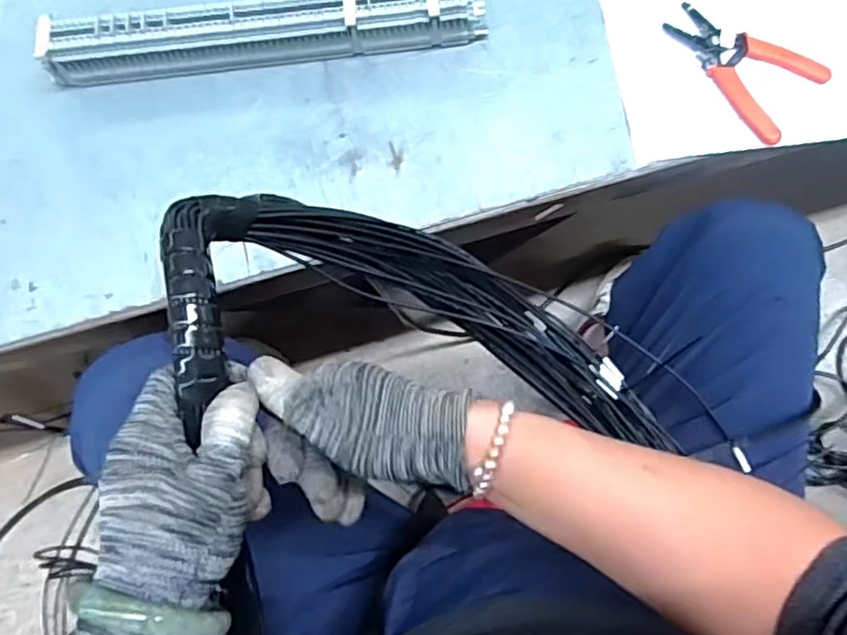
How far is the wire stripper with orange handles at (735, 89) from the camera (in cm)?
59.6
